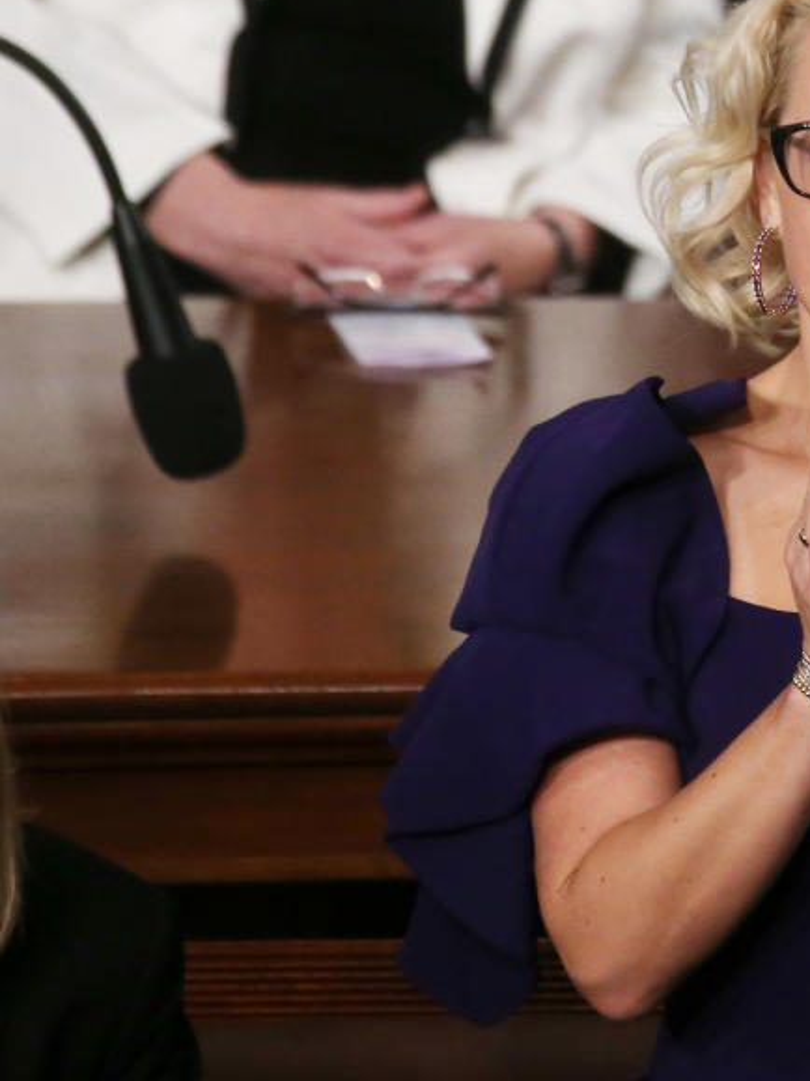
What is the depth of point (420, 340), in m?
11.35
